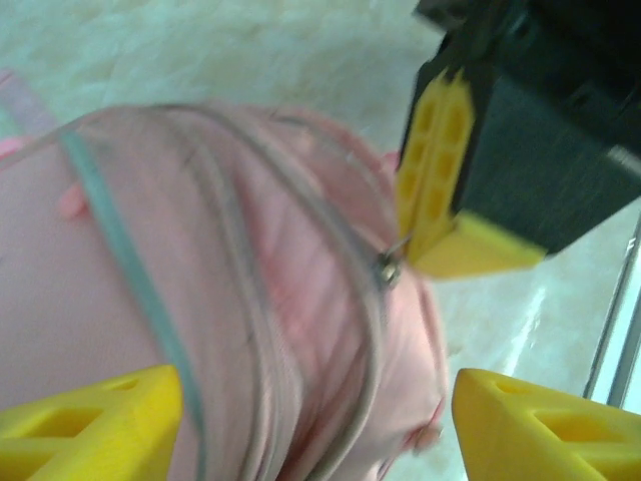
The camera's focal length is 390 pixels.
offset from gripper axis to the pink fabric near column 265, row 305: Left by 2 cm, down by 2 cm.
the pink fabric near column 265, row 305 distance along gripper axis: 6 cm.
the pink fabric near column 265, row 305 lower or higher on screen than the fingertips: Higher.
